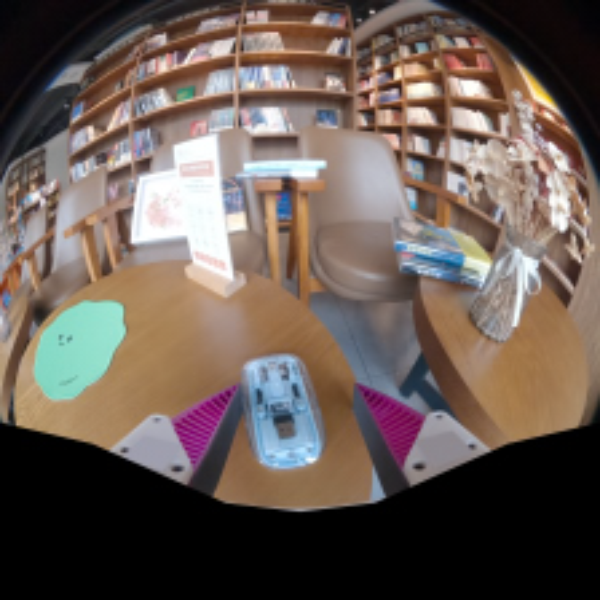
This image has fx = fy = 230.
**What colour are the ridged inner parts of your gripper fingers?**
They are magenta.

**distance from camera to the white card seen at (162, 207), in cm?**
Its depth is about 72.9 centimetres.

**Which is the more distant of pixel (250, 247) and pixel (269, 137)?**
I'd go with pixel (269, 137).

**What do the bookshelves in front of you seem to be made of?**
Wood, by the look of it.

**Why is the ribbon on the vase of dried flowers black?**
It isn't black; it's white.

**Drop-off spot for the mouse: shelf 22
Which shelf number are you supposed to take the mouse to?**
Shelf 22.

